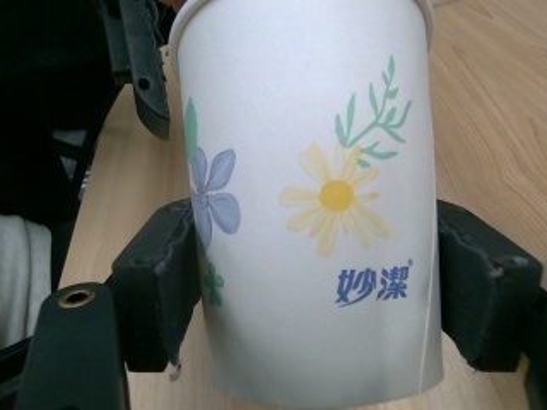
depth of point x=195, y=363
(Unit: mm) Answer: About 200 mm
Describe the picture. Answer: A black gripper holds a white paper cup decorated with blue and yellow flowers, green leaves and blue Chinese characters, above a light wooden surface.
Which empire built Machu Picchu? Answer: The Inca Empire built Machu Picchu.
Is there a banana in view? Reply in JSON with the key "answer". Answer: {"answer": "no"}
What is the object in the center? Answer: A white paper cup
